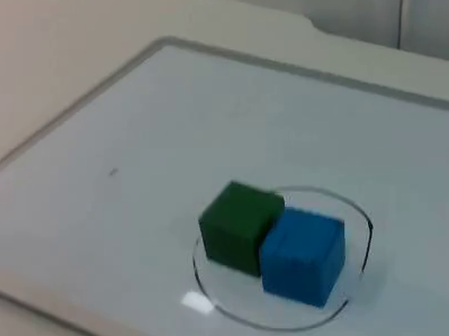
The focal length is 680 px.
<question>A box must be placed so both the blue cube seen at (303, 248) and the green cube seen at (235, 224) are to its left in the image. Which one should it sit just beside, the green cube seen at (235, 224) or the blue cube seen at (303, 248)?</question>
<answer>The blue cube.</answer>
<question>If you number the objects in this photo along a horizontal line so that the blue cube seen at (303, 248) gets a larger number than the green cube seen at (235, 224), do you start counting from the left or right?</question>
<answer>Left.</answer>
